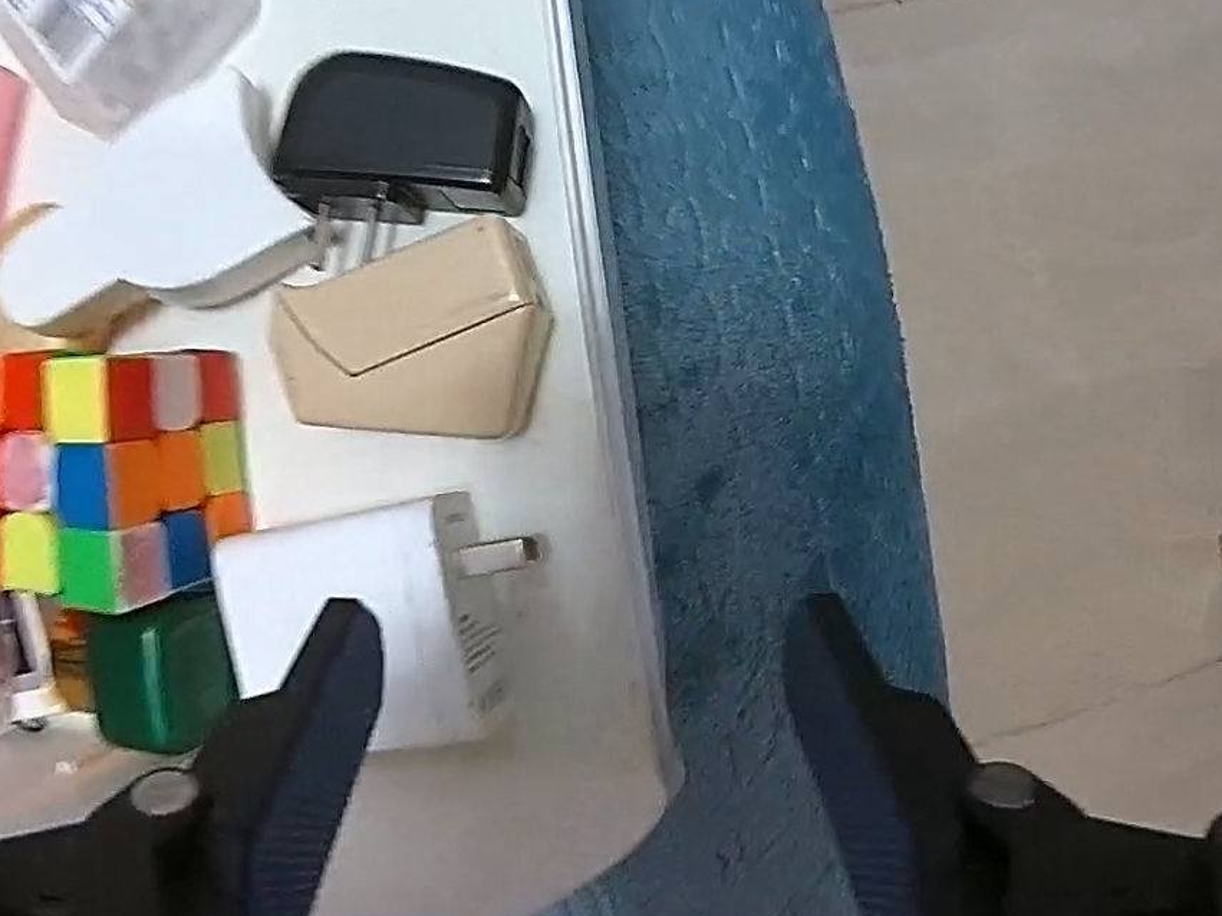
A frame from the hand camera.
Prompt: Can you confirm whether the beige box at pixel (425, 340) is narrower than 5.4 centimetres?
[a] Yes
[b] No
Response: [a]

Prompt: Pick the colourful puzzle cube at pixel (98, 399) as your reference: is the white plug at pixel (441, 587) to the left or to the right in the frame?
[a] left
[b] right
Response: [b]

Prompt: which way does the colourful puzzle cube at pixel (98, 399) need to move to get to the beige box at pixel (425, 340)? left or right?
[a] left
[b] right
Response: [b]

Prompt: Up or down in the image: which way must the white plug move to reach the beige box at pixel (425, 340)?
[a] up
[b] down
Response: [a]

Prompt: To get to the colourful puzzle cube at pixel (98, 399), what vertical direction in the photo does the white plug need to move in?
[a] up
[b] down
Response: [a]

